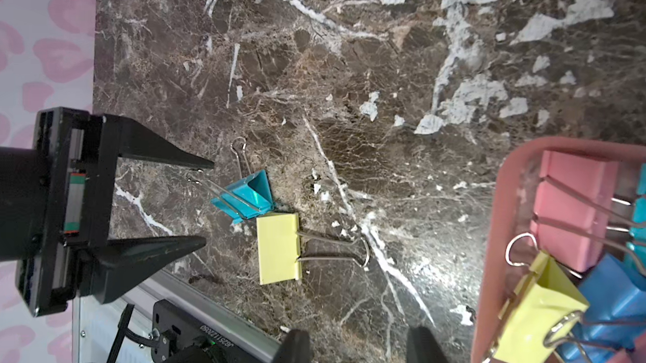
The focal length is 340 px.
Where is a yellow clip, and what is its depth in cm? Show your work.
Position in the image: (548, 296)
Opposite edges: (507, 362), (566, 275)
Apparent size = √((566 − 507)² + (362 − 275)²) = 105 px
Physical size ≈ 5.2 cm
Distance from the camera = focal length × physical size ÷ apparent size = 340 × 5.2 ÷ 105 = 16.8 cm
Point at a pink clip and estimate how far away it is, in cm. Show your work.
Position in the image: (589, 174)
Opposite edges: (562, 263), (581, 156)
Apparent size = √((581 − 562)² + (263 − 156)²) = 109 px
Physical size ≈ 5.1 cm
Distance from the camera = focal length × physical size ÷ apparent size = 340 × 5.1 ÷ 109 = 15.9 cm
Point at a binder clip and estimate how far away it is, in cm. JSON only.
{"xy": [623, 298], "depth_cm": 15.3}
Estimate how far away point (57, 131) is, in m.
0.17
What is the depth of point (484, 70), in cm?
20.7
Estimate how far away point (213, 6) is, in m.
0.33
